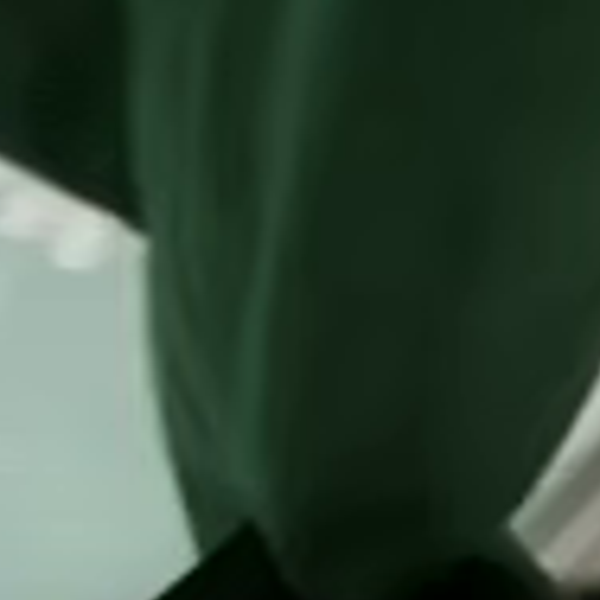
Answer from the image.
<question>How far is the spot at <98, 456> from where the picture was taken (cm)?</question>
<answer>That's 49.3 cm.</answer>
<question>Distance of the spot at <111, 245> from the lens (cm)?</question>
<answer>The depth is 45.4 cm.</answer>
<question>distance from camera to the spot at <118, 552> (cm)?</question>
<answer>Somewhere near 51.1 cm.</answer>
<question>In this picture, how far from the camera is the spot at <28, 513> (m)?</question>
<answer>The camera is 0.508 m from the spot at <28, 513>.</answer>
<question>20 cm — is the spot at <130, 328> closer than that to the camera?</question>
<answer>No.</answer>
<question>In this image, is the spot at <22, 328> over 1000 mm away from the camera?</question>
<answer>No.</answer>
